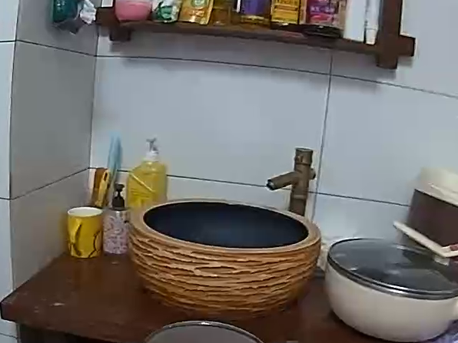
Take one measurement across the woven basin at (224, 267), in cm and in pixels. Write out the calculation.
Actual span ≈ 34.9 cm
Opposite edges: (130, 258), (317, 258)
Apparent span = 317 - 130 = 187 px
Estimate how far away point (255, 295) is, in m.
0.816
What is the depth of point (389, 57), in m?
1.008
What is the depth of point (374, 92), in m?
1.077
